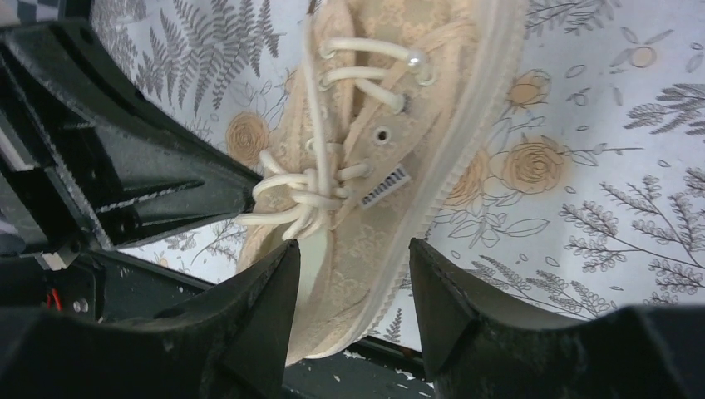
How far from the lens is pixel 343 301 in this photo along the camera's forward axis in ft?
0.543

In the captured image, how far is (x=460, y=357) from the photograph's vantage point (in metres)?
0.077

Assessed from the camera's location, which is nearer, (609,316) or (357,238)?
(609,316)

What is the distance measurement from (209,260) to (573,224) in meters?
0.250

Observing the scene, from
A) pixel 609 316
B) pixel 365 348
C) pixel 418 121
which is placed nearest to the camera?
pixel 609 316

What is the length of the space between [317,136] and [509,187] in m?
0.103

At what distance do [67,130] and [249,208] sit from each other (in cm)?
8.5

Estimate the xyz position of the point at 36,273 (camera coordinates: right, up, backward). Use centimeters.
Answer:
(-32.2, -7.1, -35.9)

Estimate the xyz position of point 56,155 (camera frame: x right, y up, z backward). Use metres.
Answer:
(-0.127, 0.020, -0.150)

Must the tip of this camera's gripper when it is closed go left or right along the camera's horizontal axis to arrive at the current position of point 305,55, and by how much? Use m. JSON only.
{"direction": "left", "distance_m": 0.022}

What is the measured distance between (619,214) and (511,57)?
89 mm

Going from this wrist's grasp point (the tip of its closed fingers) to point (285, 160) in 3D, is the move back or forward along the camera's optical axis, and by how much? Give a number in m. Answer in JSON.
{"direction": "forward", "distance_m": 0.023}

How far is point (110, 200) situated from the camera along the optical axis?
17.0cm

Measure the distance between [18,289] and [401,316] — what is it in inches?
14.75

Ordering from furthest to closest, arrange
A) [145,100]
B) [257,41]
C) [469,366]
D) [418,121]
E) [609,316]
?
[257,41]
[145,100]
[418,121]
[469,366]
[609,316]

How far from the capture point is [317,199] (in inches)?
6.05

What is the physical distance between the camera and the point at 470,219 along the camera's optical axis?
0.196 metres

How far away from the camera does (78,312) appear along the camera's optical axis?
0.356 m

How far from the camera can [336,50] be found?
164 millimetres

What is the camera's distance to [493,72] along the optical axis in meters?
0.157

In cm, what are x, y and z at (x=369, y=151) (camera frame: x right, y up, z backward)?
(0.6, 2.3, -15.7)

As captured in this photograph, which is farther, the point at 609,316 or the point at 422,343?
the point at 422,343

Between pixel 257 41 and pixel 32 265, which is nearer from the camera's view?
pixel 257 41

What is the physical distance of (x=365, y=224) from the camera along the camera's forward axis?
0.518 feet

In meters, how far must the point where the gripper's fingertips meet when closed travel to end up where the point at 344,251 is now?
0.013

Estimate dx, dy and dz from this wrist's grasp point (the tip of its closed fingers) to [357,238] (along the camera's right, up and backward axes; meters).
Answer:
(0.001, 0.003, -0.010)

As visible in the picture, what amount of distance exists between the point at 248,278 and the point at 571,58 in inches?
6.94
